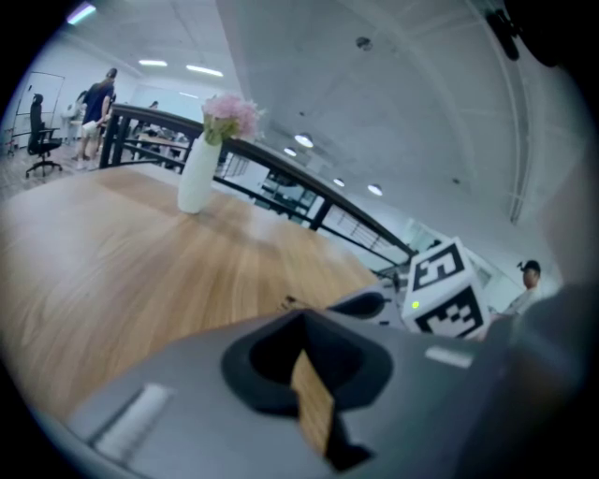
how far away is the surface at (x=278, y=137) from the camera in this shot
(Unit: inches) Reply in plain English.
Measured from the camera, the surface at (x=278, y=137) is 198.7 inches away.
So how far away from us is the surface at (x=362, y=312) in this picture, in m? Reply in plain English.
From the lens, the surface at (x=362, y=312) is about 0.180 metres away.
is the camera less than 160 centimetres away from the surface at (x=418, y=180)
no
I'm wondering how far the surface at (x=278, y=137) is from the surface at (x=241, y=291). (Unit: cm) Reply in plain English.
The surface at (x=241, y=291) and the surface at (x=278, y=137) are 651.0 centimetres apart.
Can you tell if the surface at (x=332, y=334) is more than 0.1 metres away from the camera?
no
